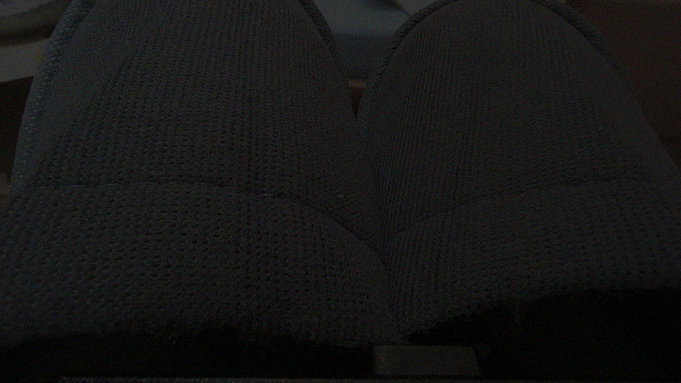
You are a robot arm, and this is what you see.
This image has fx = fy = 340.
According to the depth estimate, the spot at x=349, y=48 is twenty-three inches from the camera.
